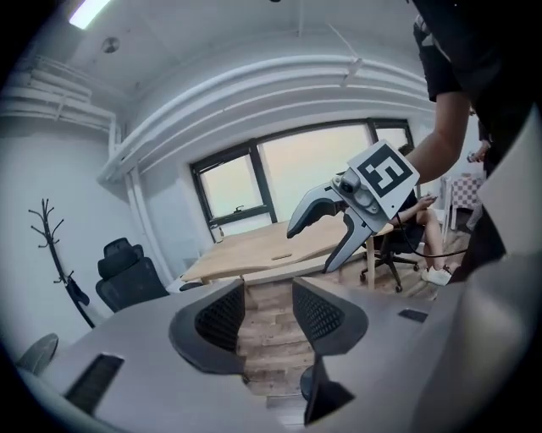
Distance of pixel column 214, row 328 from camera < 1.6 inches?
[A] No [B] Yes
[A] No
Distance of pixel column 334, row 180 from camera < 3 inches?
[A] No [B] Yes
[A] No
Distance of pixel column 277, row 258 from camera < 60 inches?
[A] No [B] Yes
[B] Yes
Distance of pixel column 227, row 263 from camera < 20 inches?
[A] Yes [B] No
[B] No
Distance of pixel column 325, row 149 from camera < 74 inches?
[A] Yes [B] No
[A] Yes
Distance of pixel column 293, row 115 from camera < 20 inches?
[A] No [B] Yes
[A] No
